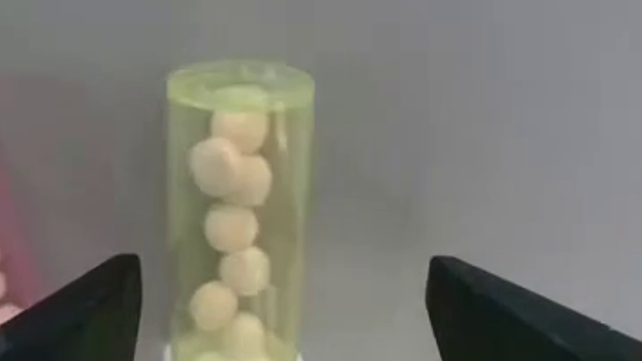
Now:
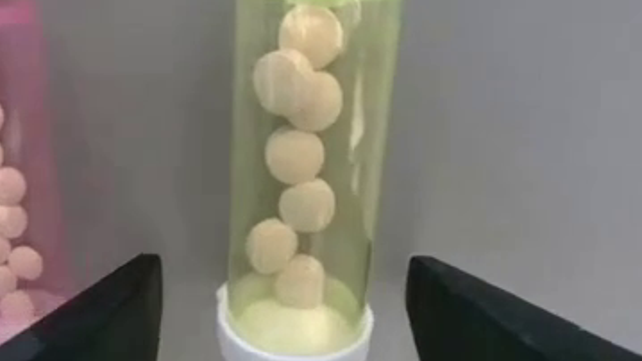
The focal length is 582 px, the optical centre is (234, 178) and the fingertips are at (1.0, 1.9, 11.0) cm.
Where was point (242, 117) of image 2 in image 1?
[177, 196]
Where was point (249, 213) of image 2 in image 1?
[191, 278]
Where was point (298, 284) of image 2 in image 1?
[239, 339]
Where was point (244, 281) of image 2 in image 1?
[188, 339]
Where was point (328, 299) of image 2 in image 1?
[266, 352]
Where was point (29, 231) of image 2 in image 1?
[9, 291]
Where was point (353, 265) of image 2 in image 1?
[287, 321]
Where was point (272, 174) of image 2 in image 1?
[210, 244]
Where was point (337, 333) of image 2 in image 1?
out of view
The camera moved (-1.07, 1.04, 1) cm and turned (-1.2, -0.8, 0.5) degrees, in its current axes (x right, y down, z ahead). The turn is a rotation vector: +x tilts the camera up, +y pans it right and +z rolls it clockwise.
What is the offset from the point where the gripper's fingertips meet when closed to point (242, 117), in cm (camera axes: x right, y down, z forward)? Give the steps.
Same point in image 1: (177, 196)
Lens distortion: small
Without the rotation = (177, 196) rotated by (1.2, 0.8, -0.5) degrees = (185, 184)
Disparity in y = 184 - 117 = 67 px
Pixels from centre = 184 - 178 = 6 px
Depth = (focal length * move down - pixels from centre * move ahead) / disparity = (582 * 1.04 - 6 * 1) / 67 = (605.28 - 6) / 67 = 599.28 / 67 = 8.9 cm
Right of the camera = (x - centre x) * depth / focal length = (242 - 234) * 8.9 / 582 = 0.1 cm
Down from the camera = (y - centre y) * depth / focal length = (117 - 178) * 8.9 / 582 = -0.9 cm
Offset = (right, down, depth) - fingertips = (0.1, -0.9, 8.9) - (1.0, 1.9, 11.0) = (-0.9, -2.8, -2.1) cm
Between the fingers? no
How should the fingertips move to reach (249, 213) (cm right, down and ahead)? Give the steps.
Same point in image 1: (191, 278)
Lens distortion: small
Without the rotation = (191, 278) rotated by (1.2, 0.8, -0.5) degrees = (200, 266)
Disparity in y = 266 - 213 = 53 px
Pixels from centre = 266 - 178 = 88 px
Depth = (focal length * move down - pixels from centre * move ahead) / disparity = (582 * 1.04 - 88 * 1) / 53 = (605.28 - 88) / 53 = 517.28 / 53 = 9.8 cm
Right of the camera = (x - centre x) * depth / focal length = (249 - 234) * 9.8 / 582 = 0.3 cm
Down from the camera = (y - centre y) * depth / focal length = (213 - 178) * 9.8 / 582 = 0.6 cm
Offset = (right, down, depth) - fingertips = (0.3, 0.6, 9.8) - (1.0, 1.9, 11.0) = (-0.7, -1.3, -1.2) cm
Between the fingers? maybe
